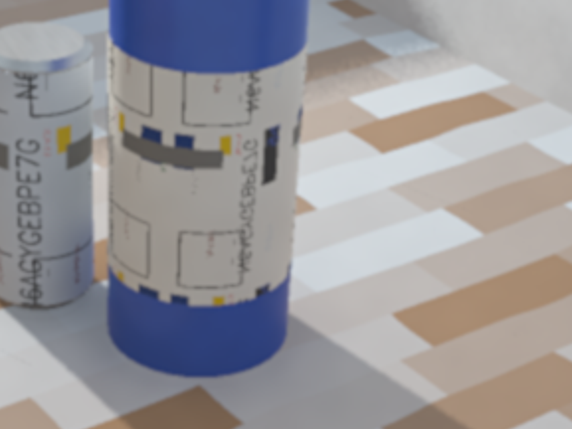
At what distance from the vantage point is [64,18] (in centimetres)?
110.8

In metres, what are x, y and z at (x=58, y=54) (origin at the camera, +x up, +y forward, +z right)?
(0.073, 0.728, -0.104)

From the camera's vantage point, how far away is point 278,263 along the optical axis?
2.414ft

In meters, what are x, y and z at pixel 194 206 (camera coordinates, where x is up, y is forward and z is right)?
(0.003, 0.698, -0.040)

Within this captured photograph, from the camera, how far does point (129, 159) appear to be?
2.303 ft

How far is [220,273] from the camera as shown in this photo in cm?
71.7

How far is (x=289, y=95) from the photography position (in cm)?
69.5

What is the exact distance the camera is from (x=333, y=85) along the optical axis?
1.035 metres

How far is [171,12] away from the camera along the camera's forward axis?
656 millimetres

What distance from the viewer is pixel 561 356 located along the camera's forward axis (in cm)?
77.7

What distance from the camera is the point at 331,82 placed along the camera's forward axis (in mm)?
1040
